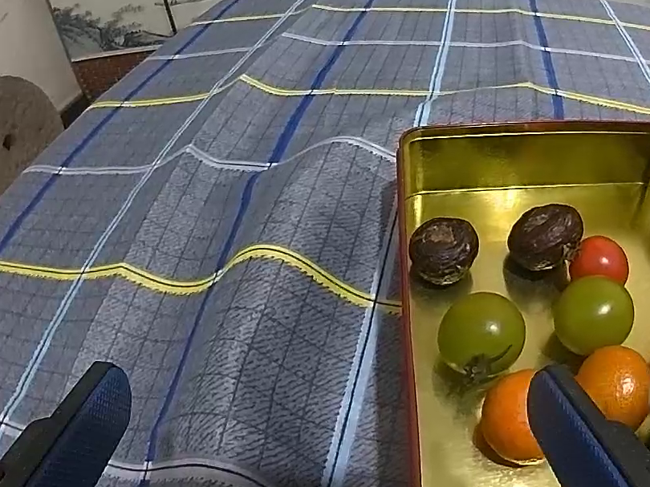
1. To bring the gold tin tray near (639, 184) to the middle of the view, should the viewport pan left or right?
Right.
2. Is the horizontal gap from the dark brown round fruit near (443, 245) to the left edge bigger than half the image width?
Yes.
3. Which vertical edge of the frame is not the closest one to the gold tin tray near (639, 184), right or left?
Left.
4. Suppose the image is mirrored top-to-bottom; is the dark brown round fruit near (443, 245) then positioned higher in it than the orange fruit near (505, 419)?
No.
